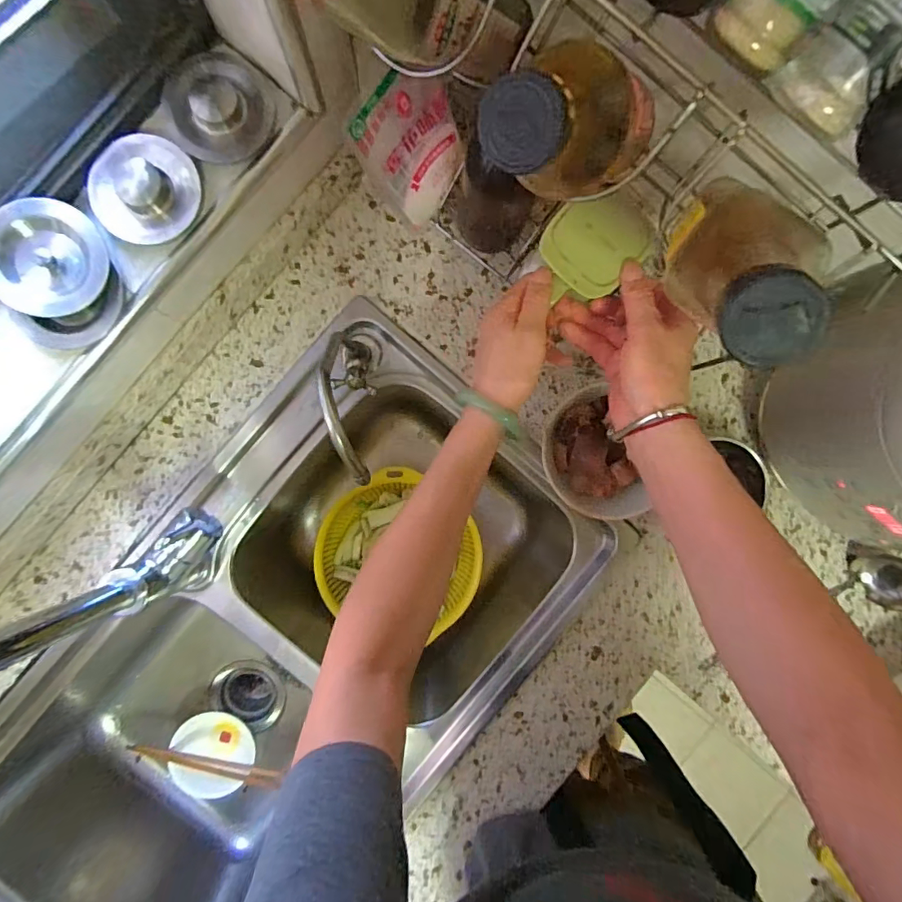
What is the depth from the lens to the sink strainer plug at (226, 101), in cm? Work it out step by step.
Edge pixels: (162, 103), (275, 104)
Actual size across the line of sight ≈ 8.9 cm
Apparent size = sqrt((275 - 162)^2 + (104 - 103)^2) = 113 px
Focal length ≈ 480 px
Depth = focal length * actual size / apparent size = 480 * 8.9 / 113 = 37.8 cm
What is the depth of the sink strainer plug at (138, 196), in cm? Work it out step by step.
Edge pixels: (86, 189), (203, 189)
Actual size across the line of sight ≈ 9.2 cm
Apparent size = 203 - 86 = 117 px
Depth = focal length * actual size / apparent size = 480 * 9.2 / 117 = 37.7 cm
